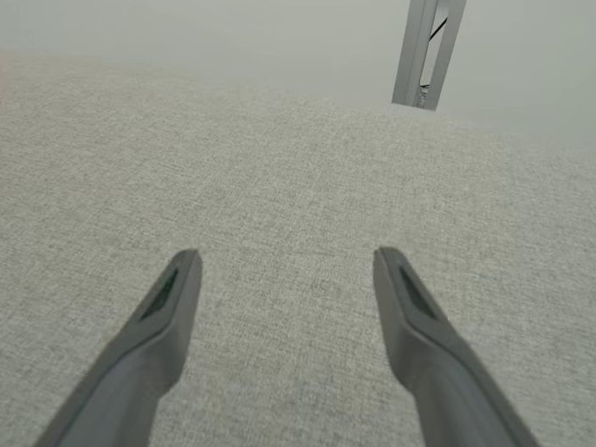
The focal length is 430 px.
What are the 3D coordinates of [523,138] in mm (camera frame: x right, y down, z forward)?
(161, -61, 308)

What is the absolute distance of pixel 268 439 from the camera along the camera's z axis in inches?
4.77

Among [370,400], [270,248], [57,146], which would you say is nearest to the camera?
[370,400]

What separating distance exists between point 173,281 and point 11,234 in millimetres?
131

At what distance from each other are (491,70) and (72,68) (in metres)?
0.52

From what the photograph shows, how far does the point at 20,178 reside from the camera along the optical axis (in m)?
0.21

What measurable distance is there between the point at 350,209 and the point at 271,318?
77 millimetres

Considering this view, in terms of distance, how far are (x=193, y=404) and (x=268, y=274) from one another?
0.189 feet

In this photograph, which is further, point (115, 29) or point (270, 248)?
point (115, 29)

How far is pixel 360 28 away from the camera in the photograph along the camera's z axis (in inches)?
23.31

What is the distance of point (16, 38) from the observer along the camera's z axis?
0.76m

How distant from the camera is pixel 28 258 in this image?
0.17m

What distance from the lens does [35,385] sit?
0.13 metres

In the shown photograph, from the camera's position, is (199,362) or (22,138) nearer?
(199,362)

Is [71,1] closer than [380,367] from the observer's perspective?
No

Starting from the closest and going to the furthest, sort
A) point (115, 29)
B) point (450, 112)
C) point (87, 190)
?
1. point (87, 190)
2. point (450, 112)
3. point (115, 29)

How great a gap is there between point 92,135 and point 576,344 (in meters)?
0.26

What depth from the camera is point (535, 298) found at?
0.17 metres

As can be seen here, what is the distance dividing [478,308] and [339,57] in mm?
534

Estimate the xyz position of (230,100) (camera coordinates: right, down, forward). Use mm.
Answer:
(-50, -91, 315)

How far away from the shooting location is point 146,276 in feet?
0.54

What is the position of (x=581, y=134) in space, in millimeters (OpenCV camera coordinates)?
(390, -122, 594)

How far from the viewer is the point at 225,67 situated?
0.68 m
